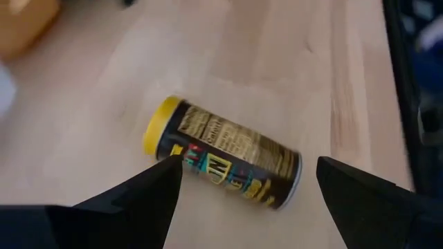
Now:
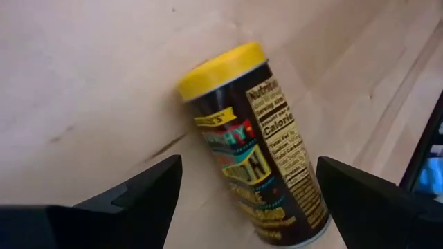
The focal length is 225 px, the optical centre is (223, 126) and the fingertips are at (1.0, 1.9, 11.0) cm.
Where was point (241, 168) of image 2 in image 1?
[210, 173]
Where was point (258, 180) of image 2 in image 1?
[225, 173]
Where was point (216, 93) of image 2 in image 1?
[161, 143]
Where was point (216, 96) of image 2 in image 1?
[163, 144]
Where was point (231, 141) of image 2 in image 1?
[190, 162]
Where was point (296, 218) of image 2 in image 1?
[270, 178]
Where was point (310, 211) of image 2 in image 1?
[278, 168]
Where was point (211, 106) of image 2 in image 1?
[165, 150]
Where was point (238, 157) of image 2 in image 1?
[202, 168]
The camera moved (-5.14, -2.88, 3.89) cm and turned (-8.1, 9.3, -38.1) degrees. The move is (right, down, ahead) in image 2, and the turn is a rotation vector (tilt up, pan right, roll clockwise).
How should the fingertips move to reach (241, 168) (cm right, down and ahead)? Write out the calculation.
Same point in image 1: (210, 173)
Lens distortion: small
Without the rotation = (210, 173) rotated by (8.1, -9.3, 38.1) degrees = (159, 114)
Disparity in x = 159 - 241 = -82 px
Pixels from centre = 159 - 223 = -64 px
Depth = (focal length * move right - pixels from centre * move ahead) / disparity = (225 * (-5.14) - (-64) * 3.89) / (-82) = (-1156.5 - (-248.96)) / (-82) = -907.54 / (-82) = 11.1 cm
Right of the camera = (x - centre x) * depth / focal length = (241 - 223) * 11.1 / 225 = 0.9 cm
Down from the camera = (y - centre y) * depth / focal length = (168 - 126) * 11.1 / 225 = 2.1 cm
Offset = (right, down, depth) - fingertips = (0.9, 2.1, 11.1) - (1.0, 1.9, 11.0) = (-0.1, 0.2, 0.1) cm
Would the fingertips close on that exact spot? yes
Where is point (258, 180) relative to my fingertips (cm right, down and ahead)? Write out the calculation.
Same point in image 1: (225, 173)
Lens distortion: small
Without the rotation = (225, 173) rotated by (8.1, -9.3, 38.1) degrees = (172, 123)
Disparity in x = 172 - 258 = -86 px
Pixels from centre = 172 - 223 = -51 px
Depth = (focal length * move right - pixels from centre * move ahead) / disparity = (225 * (-5.14) - (-51) * 3.89) / (-86) = (-1156.5 - (-198.39)) / (-86) = -958.11 / (-86) = 11.1 cm
Right of the camera = (x - centre x) * depth / focal length = (258 - 223) * 11.1 / 225 = 1.7 cm
Down from the camera = (y - centre y) * depth / focal length = (180 - 126) * 11.1 / 225 = 2.7 cm
Offset = (right, down, depth) - fingertips = (1.7, 2.7, 11.1) - (1.0, 1.9, 11.0) = (0.7, 0.8, 0.1) cm
Would the fingertips close on that exact spot? yes
